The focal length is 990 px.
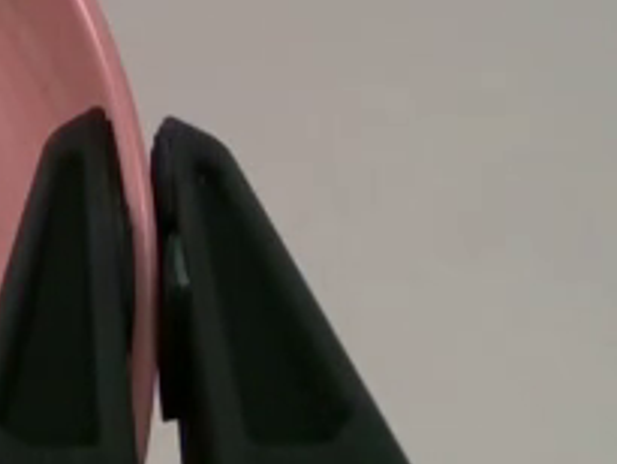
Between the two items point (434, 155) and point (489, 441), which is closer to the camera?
point (489, 441)

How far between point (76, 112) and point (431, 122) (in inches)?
15.99

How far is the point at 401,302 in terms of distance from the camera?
42.1 centimetres

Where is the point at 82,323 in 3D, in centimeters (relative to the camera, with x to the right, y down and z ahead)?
(-2.1, 0.9, 8.8)

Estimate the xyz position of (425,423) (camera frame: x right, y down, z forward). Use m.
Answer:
(0.038, 0.068, 0.372)

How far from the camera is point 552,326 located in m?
0.40

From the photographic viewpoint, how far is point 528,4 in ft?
1.93

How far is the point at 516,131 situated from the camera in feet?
1.63

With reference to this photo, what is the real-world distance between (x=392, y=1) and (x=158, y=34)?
0.16 meters

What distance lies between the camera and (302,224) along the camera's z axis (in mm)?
475

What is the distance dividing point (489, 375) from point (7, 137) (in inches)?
11.01

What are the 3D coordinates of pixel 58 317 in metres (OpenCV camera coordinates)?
(-0.023, 0.008, 0.088)

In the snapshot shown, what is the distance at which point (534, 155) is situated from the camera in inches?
18.88

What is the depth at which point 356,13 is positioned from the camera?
0.63m

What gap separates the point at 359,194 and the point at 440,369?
117 millimetres

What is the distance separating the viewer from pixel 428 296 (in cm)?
42.1

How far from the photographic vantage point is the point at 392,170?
0.49 m

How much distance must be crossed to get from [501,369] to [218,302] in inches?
11.95
